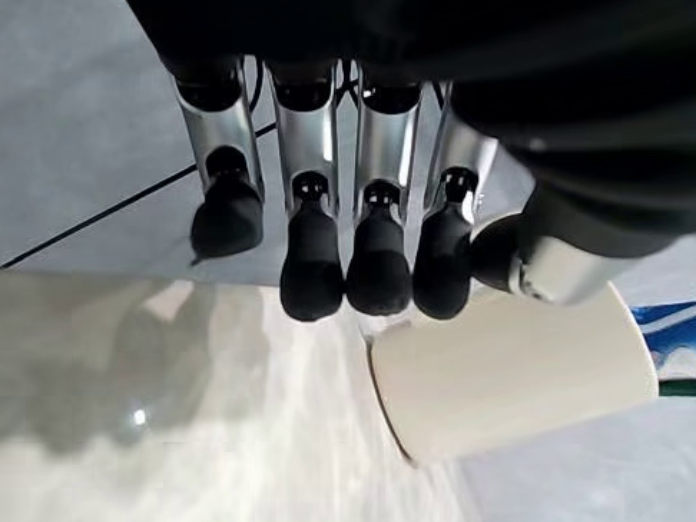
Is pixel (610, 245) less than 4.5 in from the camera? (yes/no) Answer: yes
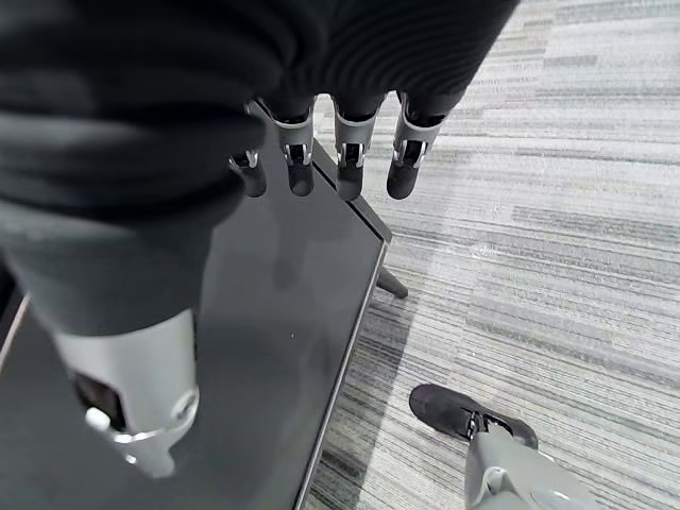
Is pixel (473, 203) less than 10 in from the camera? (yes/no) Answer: no
